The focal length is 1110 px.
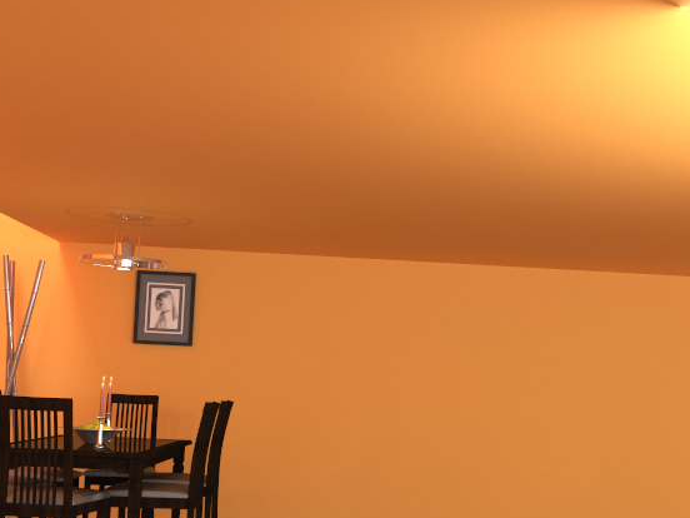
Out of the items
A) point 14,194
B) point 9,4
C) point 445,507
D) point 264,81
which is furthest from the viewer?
point 445,507

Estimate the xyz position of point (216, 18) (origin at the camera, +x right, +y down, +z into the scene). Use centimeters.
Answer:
(-29, -54, 260)

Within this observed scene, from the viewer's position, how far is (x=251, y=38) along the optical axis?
2727 mm

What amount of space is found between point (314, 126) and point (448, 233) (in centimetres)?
225

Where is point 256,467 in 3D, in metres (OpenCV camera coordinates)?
(-0.55, 1.30, 6.90)

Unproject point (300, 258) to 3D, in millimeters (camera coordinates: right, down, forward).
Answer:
(-275, 0, 7050)

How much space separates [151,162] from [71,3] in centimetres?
178

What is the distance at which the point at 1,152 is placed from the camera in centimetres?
433

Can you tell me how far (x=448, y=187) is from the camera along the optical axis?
4.46 meters

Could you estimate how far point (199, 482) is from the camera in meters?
5.06

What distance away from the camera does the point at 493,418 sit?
6.92 m

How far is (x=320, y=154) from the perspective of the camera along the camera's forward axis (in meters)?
4.00

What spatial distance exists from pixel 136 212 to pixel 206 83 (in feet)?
8.47

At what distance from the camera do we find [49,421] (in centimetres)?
444

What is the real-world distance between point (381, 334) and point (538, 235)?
5.44 ft

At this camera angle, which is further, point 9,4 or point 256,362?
point 256,362

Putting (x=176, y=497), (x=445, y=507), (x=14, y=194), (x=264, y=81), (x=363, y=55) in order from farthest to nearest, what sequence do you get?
(x=445, y=507), (x=14, y=194), (x=176, y=497), (x=264, y=81), (x=363, y=55)

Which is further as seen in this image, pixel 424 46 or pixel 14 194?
pixel 14 194

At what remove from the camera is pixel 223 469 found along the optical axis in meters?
6.90

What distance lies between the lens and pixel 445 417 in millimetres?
6923

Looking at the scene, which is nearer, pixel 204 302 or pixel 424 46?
pixel 424 46

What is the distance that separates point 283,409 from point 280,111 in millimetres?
3784

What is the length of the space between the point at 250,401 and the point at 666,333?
269 cm
